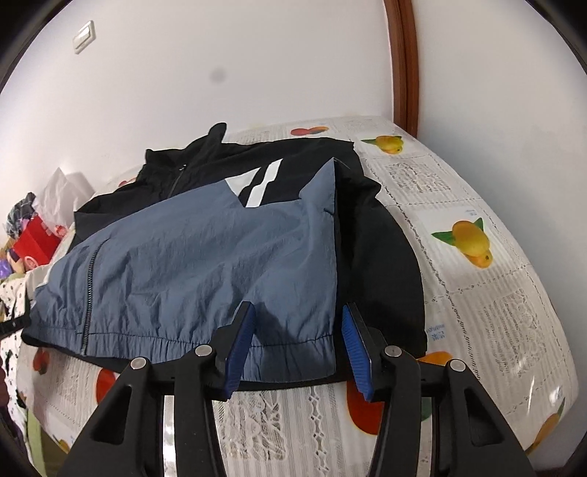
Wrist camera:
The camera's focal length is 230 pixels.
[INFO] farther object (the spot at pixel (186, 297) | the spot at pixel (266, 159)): spot at pixel (266, 159)
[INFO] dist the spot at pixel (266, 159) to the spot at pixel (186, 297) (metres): 0.254
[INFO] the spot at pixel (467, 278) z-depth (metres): 0.159
